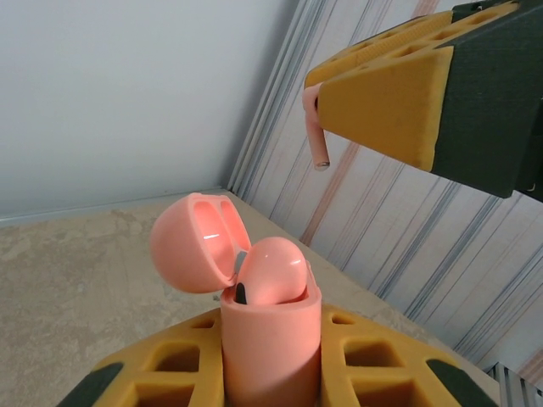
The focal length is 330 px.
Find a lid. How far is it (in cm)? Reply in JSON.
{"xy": [198, 236], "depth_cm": 6.2}
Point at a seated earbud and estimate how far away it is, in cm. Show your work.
Location: (272, 277)
Opposite edges: (239, 270), (306, 270)
Span in pixels = 306 − 239 = 67 px
Physical span ≈ 1.4 cm
Distance = focal length × physical span ÷ span in pixels = 330 × 1.4 ÷ 67 = 6.9 cm
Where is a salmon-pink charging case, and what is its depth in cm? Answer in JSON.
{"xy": [270, 334], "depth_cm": 6.0}
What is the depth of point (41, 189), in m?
0.592
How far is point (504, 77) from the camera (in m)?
0.092
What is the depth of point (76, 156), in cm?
61.0
